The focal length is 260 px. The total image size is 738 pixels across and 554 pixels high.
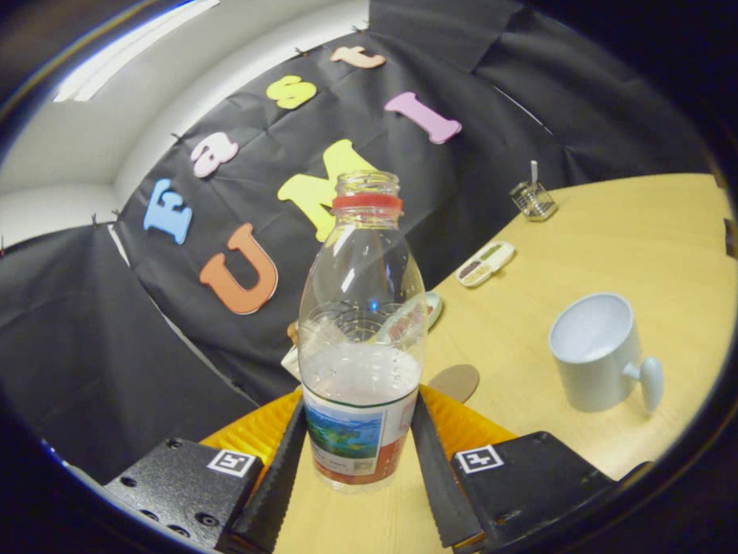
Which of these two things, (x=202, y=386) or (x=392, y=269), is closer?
(x=392, y=269)

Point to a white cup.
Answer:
[593,351]

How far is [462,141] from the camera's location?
79.7cm

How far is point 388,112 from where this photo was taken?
31.04 inches

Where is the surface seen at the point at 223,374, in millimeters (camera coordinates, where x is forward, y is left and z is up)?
(883, 603, -466)

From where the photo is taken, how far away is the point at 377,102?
2.584 ft

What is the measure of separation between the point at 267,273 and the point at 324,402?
0.846m

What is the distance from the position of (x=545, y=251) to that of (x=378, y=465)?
0.576 m

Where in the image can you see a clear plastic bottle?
(360,312)

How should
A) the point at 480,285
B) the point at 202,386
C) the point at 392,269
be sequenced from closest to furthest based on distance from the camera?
1. the point at 392,269
2. the point at 480,285
3. the point at 202,386

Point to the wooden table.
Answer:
[637, 231]

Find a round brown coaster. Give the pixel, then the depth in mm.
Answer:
(454,382), 350 mm

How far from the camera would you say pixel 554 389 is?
201mm

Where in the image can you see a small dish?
(432, 309)

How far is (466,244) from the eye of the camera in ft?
2.803

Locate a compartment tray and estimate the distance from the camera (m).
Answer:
(485,263), 0.653 m

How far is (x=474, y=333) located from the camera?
0.438 meters

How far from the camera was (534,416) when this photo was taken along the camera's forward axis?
0.189m

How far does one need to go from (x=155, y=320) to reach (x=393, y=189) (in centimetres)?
115.6

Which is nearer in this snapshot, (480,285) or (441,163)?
(480,285)

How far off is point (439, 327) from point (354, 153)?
0.723 metres

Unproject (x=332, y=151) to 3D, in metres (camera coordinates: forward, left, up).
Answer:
(0.831, 0.125, 0.524)

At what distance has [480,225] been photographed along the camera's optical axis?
0.845 m
